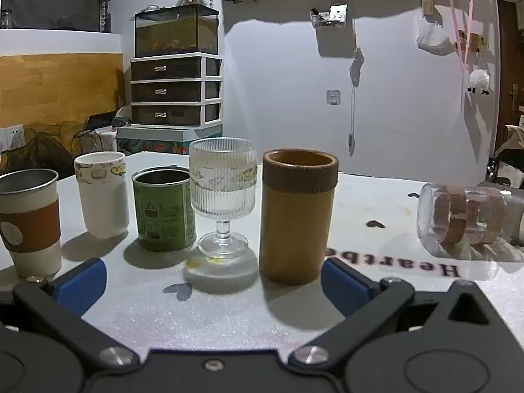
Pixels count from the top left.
> Which way should the green tin at column 163, row 201 slide to reach the nearer side edge of the photo, left or right?
left
> If my eyes are on the white ceramic cup at column 101, row 177 and I'm where the camera is, should I glance left or right to spot the tall tan cylinder cup at column 299, row 179?
right
> From the camera's angle, does the tall tan cylinder cup at column 299, row 179 head right if it's pushed at the white ceramic cup at column 101, row 177?
no
> Looking at a transparency of this image from the side where it reads correctly, is the green tin at column 163, row 201 to the right or left?
left
